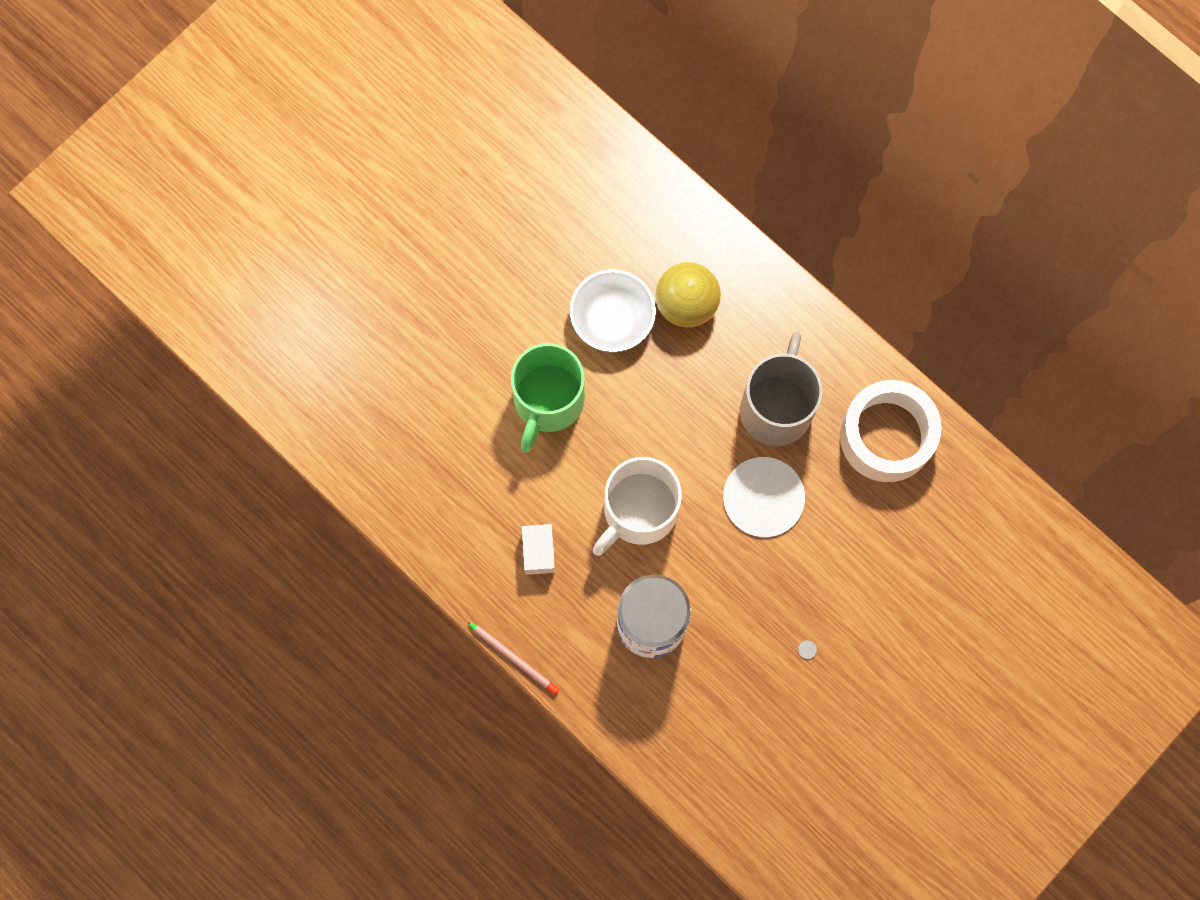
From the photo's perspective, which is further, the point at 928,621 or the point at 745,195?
the point at 745,195

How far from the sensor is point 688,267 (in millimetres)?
1991

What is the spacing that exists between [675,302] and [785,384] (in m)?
0.156

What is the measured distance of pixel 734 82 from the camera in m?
2.405

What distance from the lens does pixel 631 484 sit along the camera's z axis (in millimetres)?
1999

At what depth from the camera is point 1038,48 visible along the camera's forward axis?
1.770 meters

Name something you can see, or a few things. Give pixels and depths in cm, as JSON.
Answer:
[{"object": "coaster", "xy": [764, 497], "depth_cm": 199.6}, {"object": "pen", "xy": [514, 659], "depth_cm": 195.2}]

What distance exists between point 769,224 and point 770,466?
0.807m

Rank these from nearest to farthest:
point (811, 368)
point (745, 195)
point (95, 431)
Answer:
point (811, 368) < point (745, 195) < point (95, 431)

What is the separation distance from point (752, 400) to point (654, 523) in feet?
0.576

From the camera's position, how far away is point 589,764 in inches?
111.64

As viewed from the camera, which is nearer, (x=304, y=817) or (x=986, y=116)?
(x=986, y=116)

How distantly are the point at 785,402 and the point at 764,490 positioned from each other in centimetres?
10.2

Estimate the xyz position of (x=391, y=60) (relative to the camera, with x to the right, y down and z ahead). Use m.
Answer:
(-0.240, -0.448, 2.112)

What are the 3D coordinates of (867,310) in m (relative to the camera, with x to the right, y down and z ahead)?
(0.393, -0.205, 2.696)

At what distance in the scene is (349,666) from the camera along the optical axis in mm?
2868

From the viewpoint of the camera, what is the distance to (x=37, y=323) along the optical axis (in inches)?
117.68

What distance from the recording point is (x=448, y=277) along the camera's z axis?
2.055m
